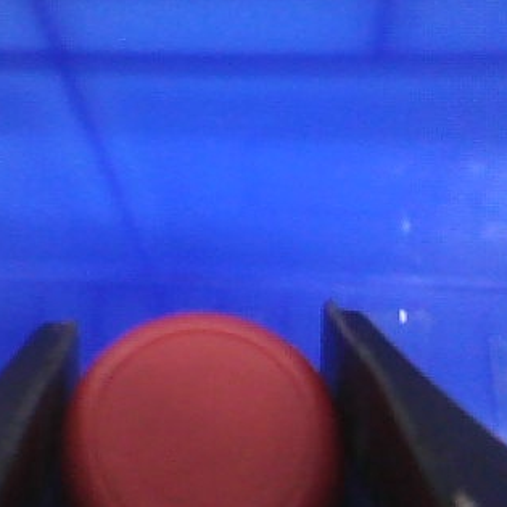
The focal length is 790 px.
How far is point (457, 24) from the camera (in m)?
0.160
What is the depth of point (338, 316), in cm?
11.3
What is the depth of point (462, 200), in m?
0.216
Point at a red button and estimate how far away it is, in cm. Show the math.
Location: (201, 443)
Edge pixels: (66, 439), (338, 439)
Size in pixels = 338 - 66 = 272 px
Real size ~ 3.4 cm
Depth = focal length * real size / size in pixels = 790 * 3.4 / 272 = 9.9 cm
